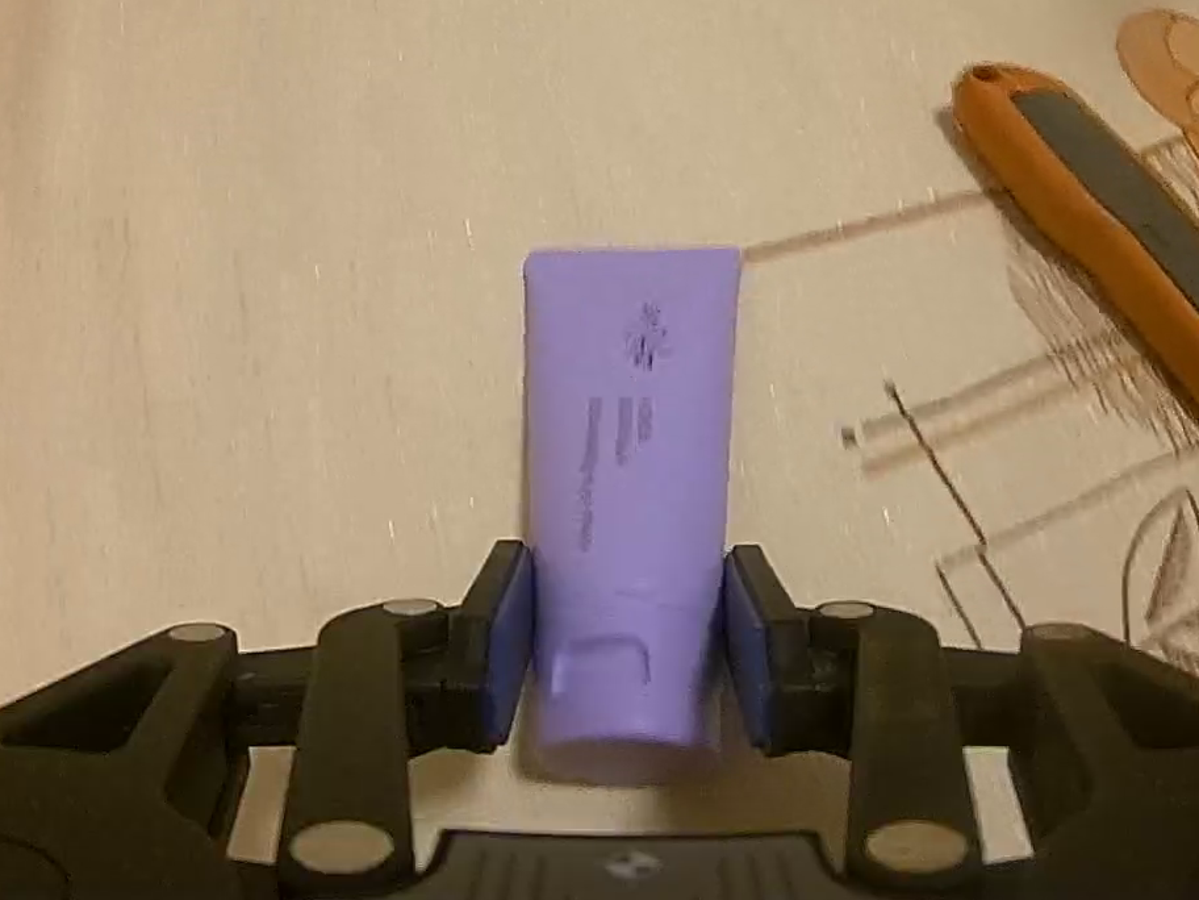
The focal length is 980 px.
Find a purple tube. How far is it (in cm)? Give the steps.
Position in the image: (633, 441)
Opposite edges: (525, 516), (728, 516)
Size in the image = 728 − 525 = 203 px
Physical size ≈ 3.2 cm
Distance from the camera = focal length × physical size / size in the image = 980 × 3.2 / 203 = 15.4 cm
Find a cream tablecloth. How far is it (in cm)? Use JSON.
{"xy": [264, 230], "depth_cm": 21.8}
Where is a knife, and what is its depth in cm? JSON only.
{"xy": [1145, 257], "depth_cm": 19.4}
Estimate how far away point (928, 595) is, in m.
0.169
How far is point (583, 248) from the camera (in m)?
0.215
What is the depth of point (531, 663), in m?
0.143
